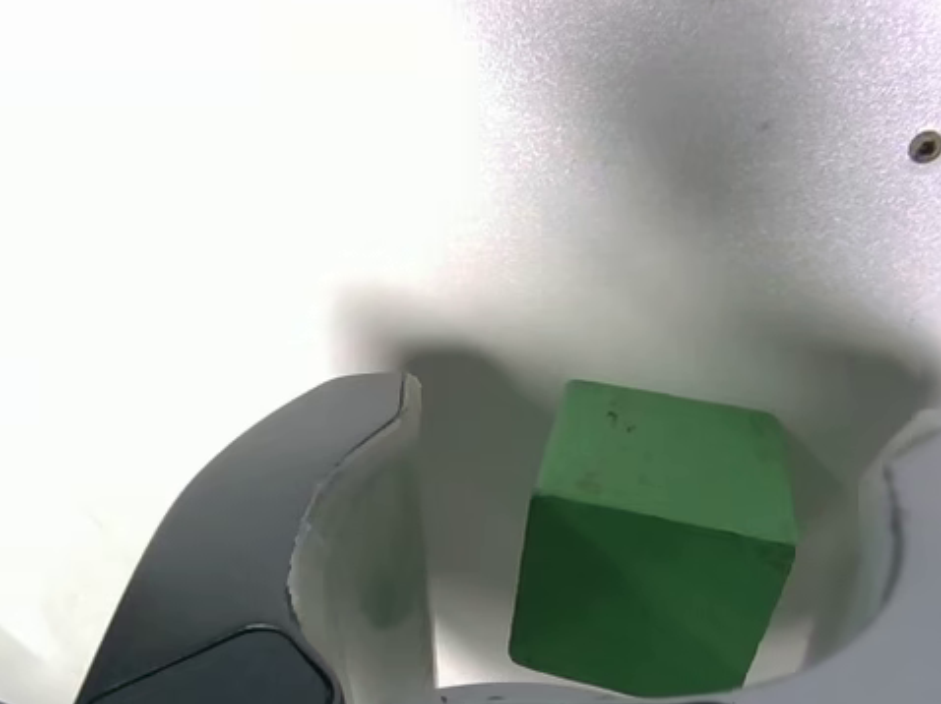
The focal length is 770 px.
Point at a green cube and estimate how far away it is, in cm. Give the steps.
Position in the image: (660, 520)
Edges: (529, 524), (791, 569)
Apparent size = √((791 − 529)² + (569 − 524)²) = 266 px
True size ≈ 3.9 cm
Depth = focal length × true size ÷ apparent size = 770 × 3.9 ÷ 266 = 11.3 cm
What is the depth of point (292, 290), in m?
0.160
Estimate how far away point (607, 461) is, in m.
0.126
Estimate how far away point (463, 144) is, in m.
0.134
